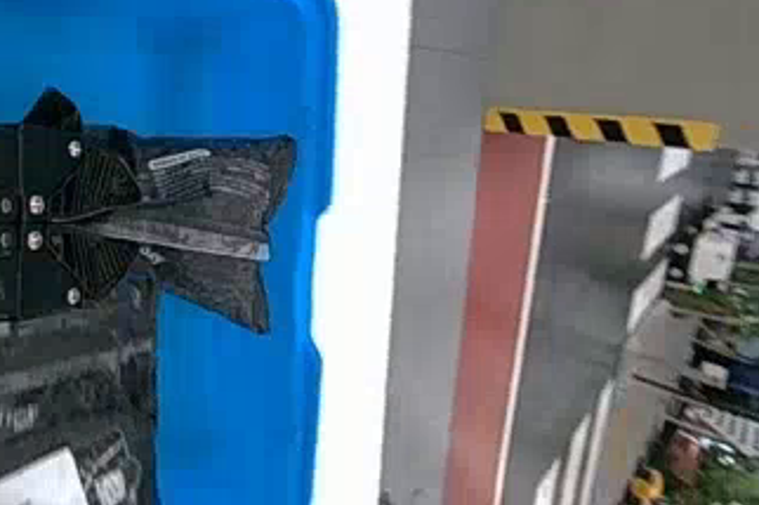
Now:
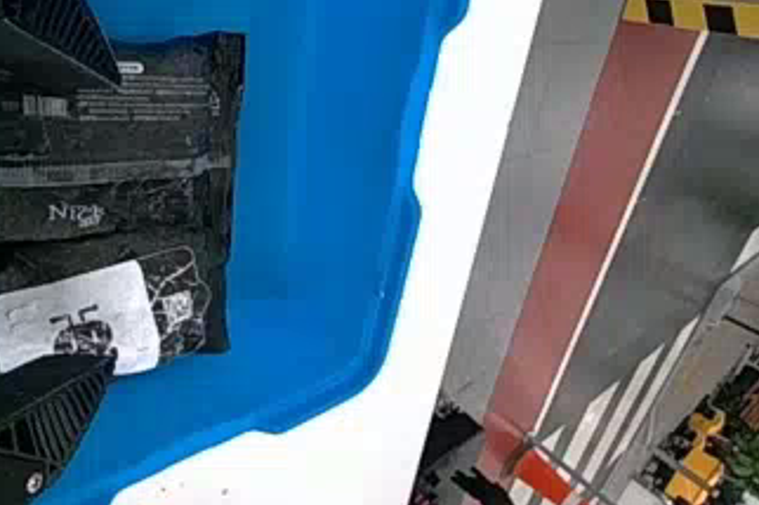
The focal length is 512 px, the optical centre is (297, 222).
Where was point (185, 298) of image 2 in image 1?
[116, 477]
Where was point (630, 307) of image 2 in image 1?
[551, 383]
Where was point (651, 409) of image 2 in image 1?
[595, 481]
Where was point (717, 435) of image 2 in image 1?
[659, 496]
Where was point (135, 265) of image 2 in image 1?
[67, 453]
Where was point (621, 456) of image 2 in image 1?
out of view
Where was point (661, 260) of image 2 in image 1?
[567, 333]
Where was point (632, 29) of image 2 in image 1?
[495, 137]
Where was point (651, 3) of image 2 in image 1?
[504, 116]
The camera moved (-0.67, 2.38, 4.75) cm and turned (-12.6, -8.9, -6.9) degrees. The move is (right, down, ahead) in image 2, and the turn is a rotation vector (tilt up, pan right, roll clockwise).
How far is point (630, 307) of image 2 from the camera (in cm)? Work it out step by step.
Same point in image 1: (551, 383)
Lens distortion: small
Corrected for the turn = (551, 383) rotated by (12.6, 8.9, 6.9) degrees = (626, 309)
Disparity in x = 626 - 630 = -4 px, too small to triangulate
Depth ≈ 386.8 cm
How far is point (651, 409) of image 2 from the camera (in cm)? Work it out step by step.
Same point in image 1: (595, 481)
Lens distortion: small
Corrected for the turn = (595, 481) rotated by (12.6, 8.9, 6.9) degrees = (649, 408)
Disparity in x = 649 - 651 = -2 px, too small to triangulate
Depth ≈ 609.3 cm
